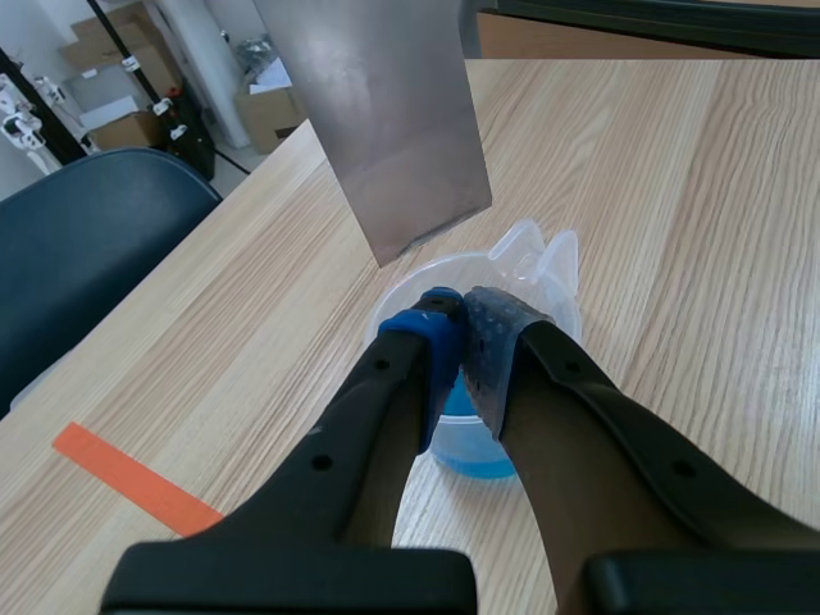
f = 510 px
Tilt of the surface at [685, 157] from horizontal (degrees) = 0°
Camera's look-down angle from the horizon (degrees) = 47°
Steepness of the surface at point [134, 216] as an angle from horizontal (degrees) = 60°
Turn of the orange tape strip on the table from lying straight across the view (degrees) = 29°
